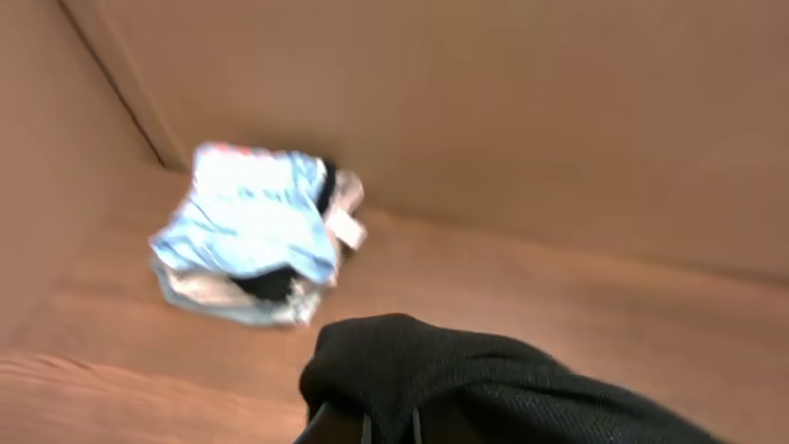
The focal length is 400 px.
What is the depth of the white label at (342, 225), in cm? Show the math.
Actual size ≈ 7.0 cm
Endpoints: (329, 215), (362, 241)
Size in pixels = √((362 - 329)² + (241 - 215)²) = 42 px
Depth = focal length × actual size / size in pixels = 400 × 7.0 / 42 = 66.7 cm
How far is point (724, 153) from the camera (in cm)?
54.0
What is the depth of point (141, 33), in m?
0.538
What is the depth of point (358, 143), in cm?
64.1
